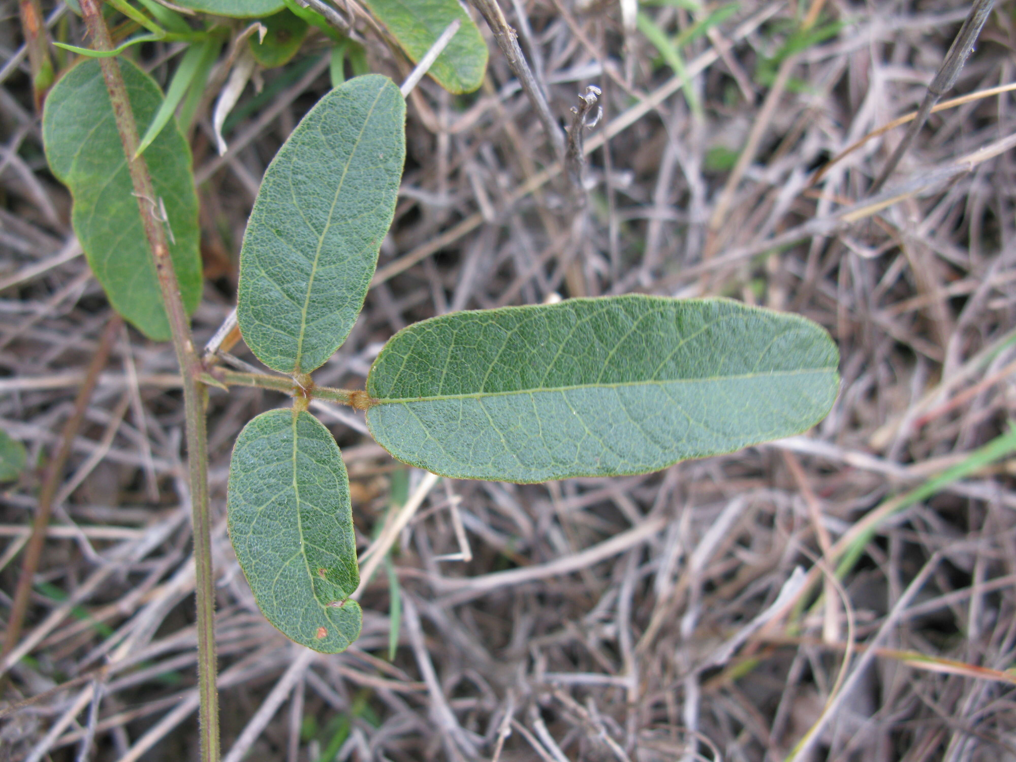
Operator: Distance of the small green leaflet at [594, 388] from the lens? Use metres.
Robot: Its depth is about 0.090 metres.
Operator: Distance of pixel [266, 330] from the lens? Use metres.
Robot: Its depth is about 0.089 metres.
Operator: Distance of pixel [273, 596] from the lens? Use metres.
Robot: Its depth is about 0.085 metres.
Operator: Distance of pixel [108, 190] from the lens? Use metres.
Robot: Its depth is about 0.105 metres.
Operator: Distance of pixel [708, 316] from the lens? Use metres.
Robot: Its depth is about 0.093 metres.
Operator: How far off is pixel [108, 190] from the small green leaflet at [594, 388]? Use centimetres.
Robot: About 7.2 centimetres.
